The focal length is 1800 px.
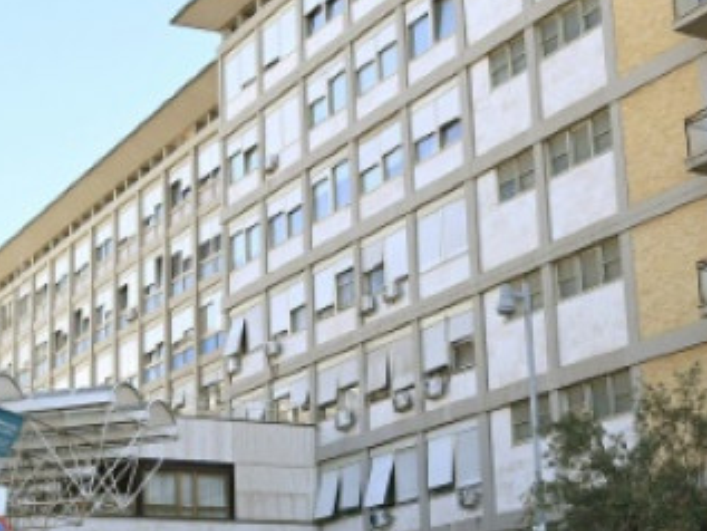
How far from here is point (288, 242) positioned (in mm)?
51635

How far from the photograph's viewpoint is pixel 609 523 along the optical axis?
25.7 m

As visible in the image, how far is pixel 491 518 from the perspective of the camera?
40410 millimetres

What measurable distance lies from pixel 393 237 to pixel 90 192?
23.9 metres

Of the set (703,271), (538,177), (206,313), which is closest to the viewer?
(703,271)

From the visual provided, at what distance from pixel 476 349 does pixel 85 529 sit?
10634 millimetres

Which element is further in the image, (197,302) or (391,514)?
(197,302)

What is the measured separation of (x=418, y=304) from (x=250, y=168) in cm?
1195

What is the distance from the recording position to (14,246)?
7464cm

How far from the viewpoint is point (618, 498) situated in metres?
25.7

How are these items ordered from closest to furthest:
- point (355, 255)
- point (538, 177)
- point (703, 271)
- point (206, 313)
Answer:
point (703, 271) < point (538, 177) < point (355, 255) < point (206, 313)

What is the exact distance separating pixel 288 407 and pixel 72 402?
43.4 ft

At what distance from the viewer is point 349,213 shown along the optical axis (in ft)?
159

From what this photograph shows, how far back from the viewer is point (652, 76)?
119 feet

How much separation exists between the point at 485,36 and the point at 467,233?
15.1ft

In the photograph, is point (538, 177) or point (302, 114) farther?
point (302, 114)

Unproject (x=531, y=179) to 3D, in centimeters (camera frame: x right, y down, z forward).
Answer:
(396, -191, 4045)

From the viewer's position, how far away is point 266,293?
52.6m

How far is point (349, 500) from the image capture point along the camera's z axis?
153 feet

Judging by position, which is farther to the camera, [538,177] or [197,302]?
[197,302]

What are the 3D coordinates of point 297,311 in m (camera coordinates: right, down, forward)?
(-1.58, 1.28, 50.71)

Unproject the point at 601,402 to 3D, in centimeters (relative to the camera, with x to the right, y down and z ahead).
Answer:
(505, 281, 3736)

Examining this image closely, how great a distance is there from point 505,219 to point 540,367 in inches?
149
